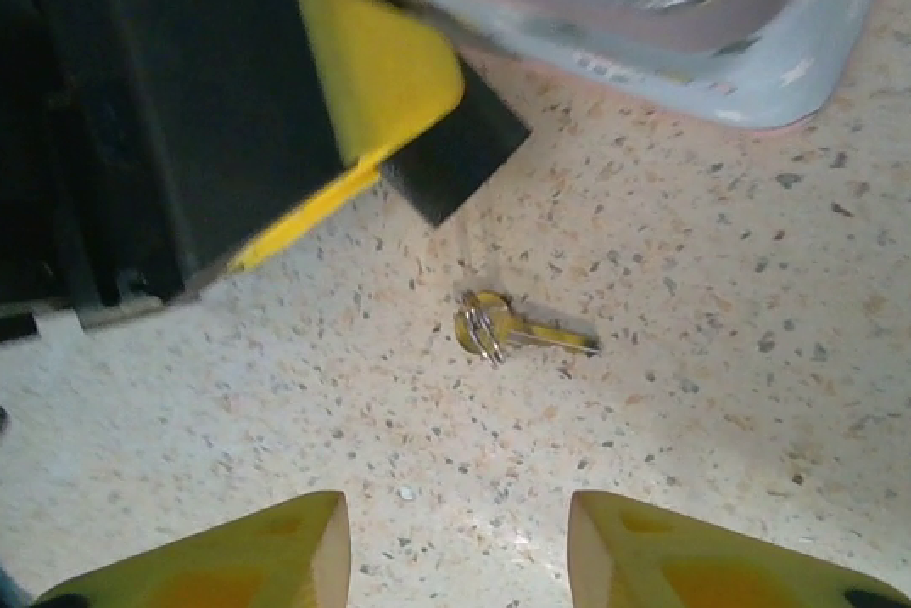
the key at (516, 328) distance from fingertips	8.2 centimetres
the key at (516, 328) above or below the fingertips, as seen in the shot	above
